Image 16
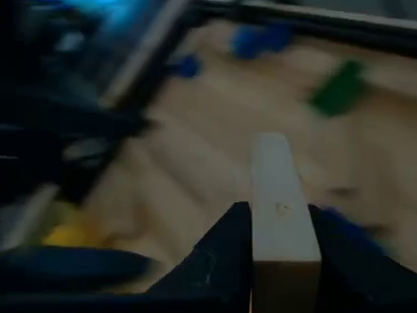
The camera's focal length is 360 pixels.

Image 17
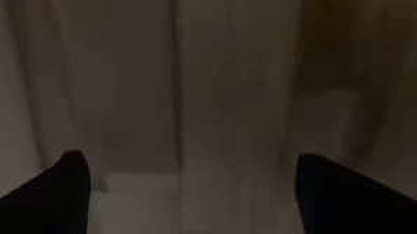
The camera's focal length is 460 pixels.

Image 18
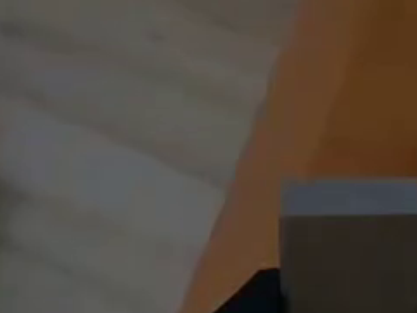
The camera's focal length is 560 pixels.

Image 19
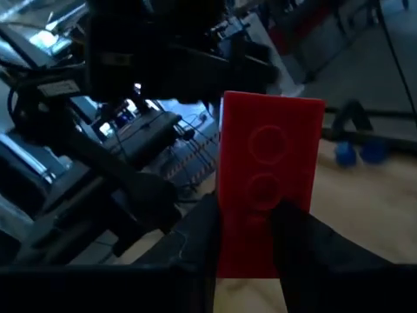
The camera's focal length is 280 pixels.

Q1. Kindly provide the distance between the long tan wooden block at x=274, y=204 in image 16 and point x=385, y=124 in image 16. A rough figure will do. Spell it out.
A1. twenty-seven centimetres

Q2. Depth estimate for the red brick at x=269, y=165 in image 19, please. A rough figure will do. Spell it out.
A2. nine centimetres

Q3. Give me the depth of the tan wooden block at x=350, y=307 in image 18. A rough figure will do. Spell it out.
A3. nine centimetres

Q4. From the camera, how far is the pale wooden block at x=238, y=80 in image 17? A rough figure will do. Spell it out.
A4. twelve centimetres

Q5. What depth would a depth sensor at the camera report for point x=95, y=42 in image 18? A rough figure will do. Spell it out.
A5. twenty-two centimetres

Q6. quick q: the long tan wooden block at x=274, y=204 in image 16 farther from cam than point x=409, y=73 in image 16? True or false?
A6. false

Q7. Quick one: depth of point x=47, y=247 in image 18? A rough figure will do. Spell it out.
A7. twenty-two centimetres

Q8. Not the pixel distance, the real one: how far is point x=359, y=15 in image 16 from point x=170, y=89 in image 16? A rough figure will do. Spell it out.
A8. thirty-two centimetres

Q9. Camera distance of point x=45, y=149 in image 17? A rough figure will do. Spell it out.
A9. thirteen centimetres

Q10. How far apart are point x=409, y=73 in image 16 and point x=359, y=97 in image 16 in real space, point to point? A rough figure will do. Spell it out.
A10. five centimetres

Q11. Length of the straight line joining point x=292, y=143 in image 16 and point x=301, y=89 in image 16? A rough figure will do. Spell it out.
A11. seven centimetres

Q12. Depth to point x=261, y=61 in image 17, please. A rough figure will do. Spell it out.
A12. eleven centimetres

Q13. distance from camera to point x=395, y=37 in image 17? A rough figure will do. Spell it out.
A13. eleven centimetres

